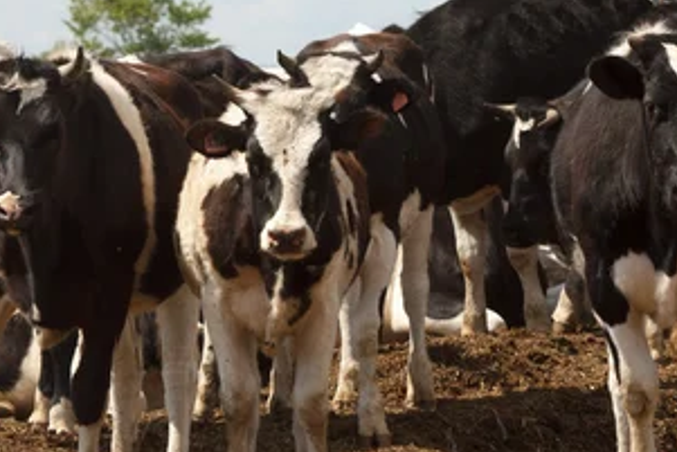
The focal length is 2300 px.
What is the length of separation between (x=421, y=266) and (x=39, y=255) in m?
4.44

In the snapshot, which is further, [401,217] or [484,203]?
[484,203]

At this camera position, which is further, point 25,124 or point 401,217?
point 401,217

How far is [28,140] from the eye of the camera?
35.5 ft

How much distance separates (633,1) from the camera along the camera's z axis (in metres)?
17.0

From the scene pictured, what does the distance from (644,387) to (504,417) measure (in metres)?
2.99

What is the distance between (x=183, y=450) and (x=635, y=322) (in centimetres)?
236

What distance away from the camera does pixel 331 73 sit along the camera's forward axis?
11.3 m

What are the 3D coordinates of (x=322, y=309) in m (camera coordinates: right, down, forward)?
(-0.07, 0.39, 10.65)

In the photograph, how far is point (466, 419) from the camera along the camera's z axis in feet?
45.0

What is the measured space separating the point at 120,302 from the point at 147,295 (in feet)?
1.16

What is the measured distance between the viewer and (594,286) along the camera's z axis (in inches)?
431

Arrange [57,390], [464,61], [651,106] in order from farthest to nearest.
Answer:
[464,61] → [57,390] → [651,106]

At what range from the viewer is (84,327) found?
1122cm

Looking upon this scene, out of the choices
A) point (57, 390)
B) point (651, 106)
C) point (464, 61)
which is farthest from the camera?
point (464, 61)

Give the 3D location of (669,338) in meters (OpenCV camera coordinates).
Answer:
(2.26, 0.77, 15.70)

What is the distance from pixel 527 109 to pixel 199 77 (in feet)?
7.77

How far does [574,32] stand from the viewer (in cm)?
1672

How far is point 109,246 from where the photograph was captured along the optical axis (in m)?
11.2

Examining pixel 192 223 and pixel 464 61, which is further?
pixel 464 61

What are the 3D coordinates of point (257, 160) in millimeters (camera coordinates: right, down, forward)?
(-365, -294, 10358)

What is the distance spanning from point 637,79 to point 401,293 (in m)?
5.38

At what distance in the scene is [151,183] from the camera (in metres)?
11.5
